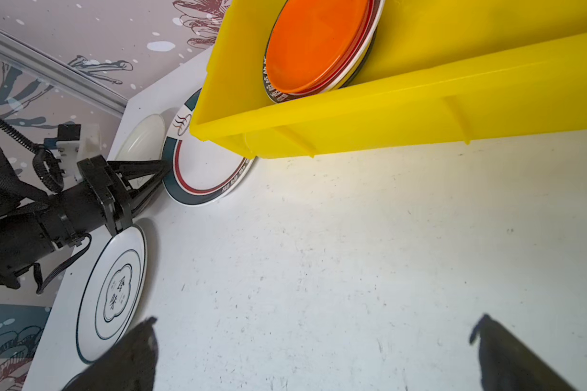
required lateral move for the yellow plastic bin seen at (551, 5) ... Right.
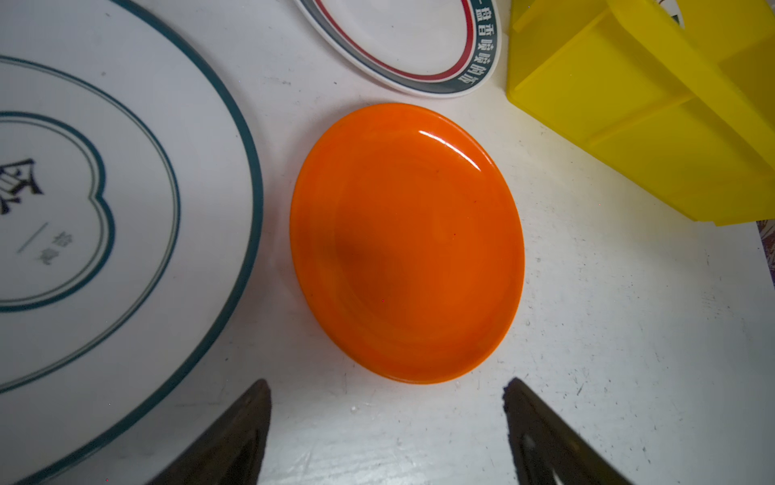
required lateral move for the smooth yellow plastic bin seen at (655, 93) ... Right.
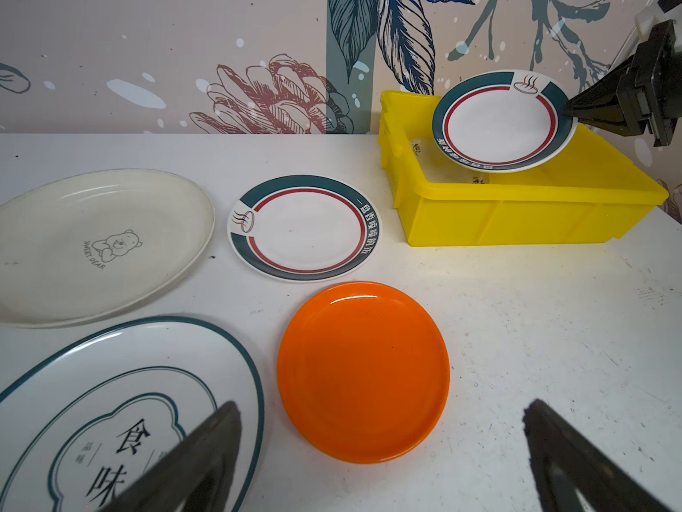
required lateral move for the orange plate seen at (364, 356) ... Left.
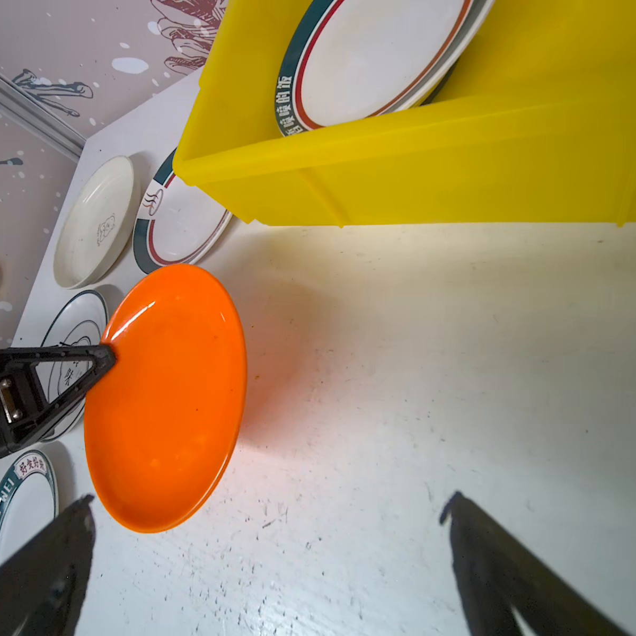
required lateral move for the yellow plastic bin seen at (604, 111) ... Right.
